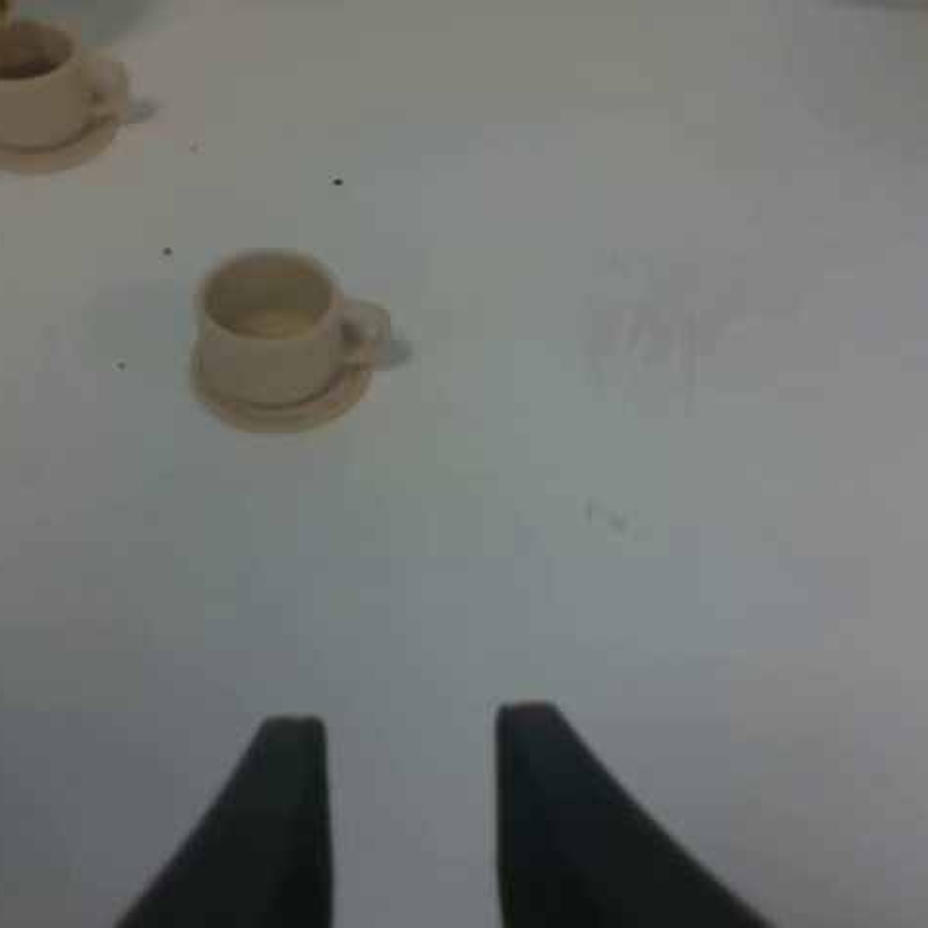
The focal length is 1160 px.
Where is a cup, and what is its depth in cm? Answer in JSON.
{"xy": [302, 314], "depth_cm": 47.0}
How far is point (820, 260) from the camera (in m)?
0.52
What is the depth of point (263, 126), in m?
0.59
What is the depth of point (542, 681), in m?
0.39
